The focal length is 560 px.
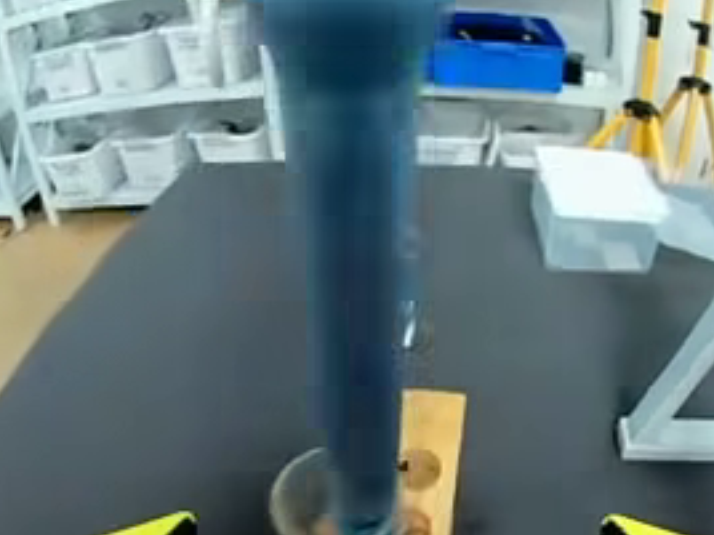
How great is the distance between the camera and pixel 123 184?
222.2 cm

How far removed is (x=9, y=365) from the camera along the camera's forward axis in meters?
1.558

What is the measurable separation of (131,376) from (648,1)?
5.458 ft

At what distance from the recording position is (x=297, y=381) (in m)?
0.387

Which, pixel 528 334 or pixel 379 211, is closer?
pixel 379 211

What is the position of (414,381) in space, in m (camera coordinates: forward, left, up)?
(0.379, -0.039, -0.078)

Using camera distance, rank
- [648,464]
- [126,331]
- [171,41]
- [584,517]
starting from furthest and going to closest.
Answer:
[171,41] > [126,331] > [648,464] > [584,517]

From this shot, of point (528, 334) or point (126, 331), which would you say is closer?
point (528, 334)

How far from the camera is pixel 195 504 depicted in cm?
30.6

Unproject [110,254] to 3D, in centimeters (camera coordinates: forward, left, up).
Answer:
(55.3, 25.9, 1.9)

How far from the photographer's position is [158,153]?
6.710ft

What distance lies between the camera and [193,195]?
25.54 inches

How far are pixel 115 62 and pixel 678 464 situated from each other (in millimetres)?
2094

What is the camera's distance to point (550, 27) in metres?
1.828

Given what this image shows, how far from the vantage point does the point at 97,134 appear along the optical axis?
2247 millimetres

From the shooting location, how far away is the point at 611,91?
1.668 meters

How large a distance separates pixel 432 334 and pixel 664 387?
0.594ft

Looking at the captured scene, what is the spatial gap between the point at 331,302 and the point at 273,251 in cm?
46.9

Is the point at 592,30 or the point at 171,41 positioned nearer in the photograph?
the point at 171,41

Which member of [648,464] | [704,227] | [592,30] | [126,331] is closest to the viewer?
[648,464]

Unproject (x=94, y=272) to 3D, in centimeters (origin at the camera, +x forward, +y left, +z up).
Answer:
(52.4, 26.4, 0.0)

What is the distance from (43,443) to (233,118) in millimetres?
2001

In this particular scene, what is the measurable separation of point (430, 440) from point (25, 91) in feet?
8.723
